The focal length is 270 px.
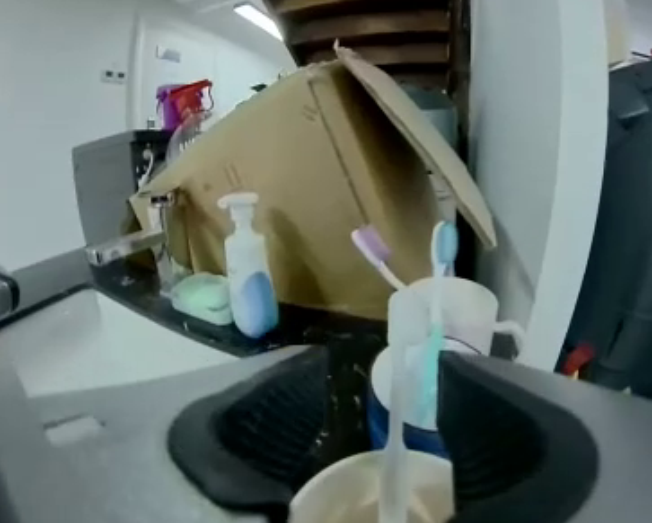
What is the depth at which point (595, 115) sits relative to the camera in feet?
0.895

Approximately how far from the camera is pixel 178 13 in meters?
1.865

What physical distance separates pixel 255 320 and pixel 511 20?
1.024 metres

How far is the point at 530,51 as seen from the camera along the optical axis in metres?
0.397

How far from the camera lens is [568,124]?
303 millimetres

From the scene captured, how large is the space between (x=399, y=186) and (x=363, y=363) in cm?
21.3

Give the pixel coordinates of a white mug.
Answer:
[462, 308]

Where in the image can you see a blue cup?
(417, 419)

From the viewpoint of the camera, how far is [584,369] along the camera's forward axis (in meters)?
0.519

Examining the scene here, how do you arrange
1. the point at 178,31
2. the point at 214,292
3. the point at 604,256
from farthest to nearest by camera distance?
the point at 178,31, the point at 604,256, the point at 214,292

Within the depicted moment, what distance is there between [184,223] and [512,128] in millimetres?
853

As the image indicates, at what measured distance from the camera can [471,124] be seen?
1.542 meters

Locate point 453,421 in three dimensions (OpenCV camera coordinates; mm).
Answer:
(42, 58, 84)

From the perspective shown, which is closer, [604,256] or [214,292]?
[214,292]

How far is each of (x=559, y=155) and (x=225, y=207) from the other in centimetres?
51.4

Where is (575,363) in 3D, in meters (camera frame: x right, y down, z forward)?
(0.658, 0.316, 0.543)

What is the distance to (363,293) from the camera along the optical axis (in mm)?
343

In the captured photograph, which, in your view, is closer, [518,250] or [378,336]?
[378,336]

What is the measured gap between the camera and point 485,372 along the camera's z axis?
2.87 inches

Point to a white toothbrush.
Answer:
(394, 477)
